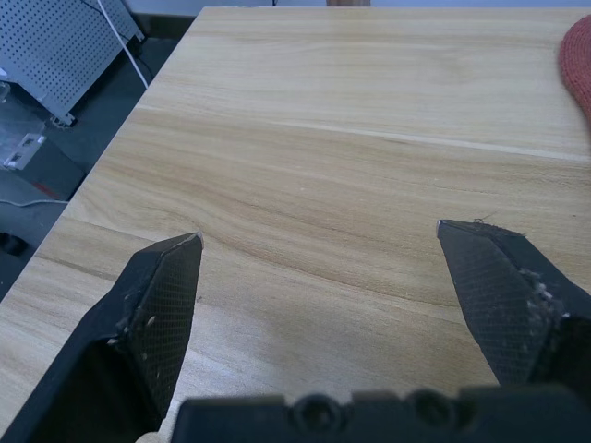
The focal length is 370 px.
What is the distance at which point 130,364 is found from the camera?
63mm

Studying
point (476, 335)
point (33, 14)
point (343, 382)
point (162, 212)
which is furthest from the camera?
point (33, 14)

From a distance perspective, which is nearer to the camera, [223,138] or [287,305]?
[287,305]

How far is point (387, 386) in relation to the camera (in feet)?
0.42

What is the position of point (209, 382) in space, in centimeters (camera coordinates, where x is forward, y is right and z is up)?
(14.3, -3.5, -6.6)

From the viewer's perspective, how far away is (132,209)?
7.99 inches

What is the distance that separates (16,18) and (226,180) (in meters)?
1.21

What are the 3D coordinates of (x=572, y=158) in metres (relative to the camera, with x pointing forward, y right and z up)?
(0.162, 0.127, 0.027)

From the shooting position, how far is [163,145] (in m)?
0.23

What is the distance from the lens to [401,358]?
0.13 metres

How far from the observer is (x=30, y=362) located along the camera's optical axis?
16.4cm

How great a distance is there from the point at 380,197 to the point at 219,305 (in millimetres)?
90

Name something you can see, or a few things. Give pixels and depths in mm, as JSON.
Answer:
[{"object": "rust-red sock", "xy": [578, 64], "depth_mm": 187}]

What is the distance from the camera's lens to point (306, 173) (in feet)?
0.62

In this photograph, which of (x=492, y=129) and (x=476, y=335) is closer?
(x=476, y=335)

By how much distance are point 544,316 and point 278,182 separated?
0.470 feet

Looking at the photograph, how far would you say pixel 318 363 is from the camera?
0.453 feet

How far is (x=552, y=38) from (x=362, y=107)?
0.377ft
